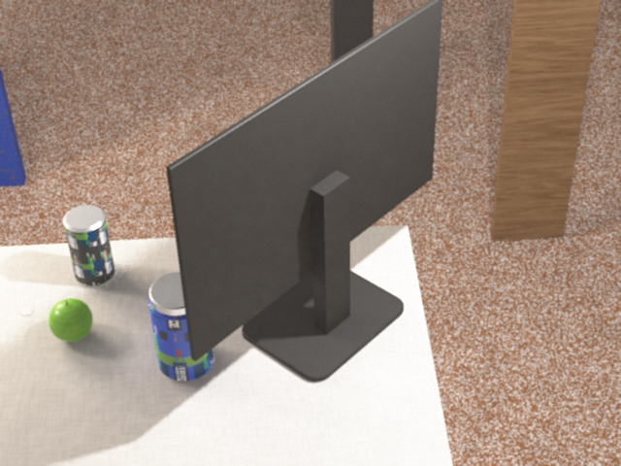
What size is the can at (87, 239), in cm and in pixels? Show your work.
Physical span ≈ 13.0 cm
Endpoints: (81, 206), (97, 284)
Span in pixels = √((97 - 81)² + (284 - 206)²) = 80 px
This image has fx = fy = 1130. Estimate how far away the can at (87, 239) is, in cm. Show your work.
Depth = focal length · physical span / span in pixels = 1130 · 13.0 / 80 = 183.6 cm
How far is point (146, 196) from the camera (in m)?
3.241
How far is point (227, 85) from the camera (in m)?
3.671
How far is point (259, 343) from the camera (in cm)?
171.5
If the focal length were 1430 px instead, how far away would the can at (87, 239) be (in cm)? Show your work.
Depth = focal length · physical span / span in pixels = 1430 · 13.0 / 80 = 232.4 cm
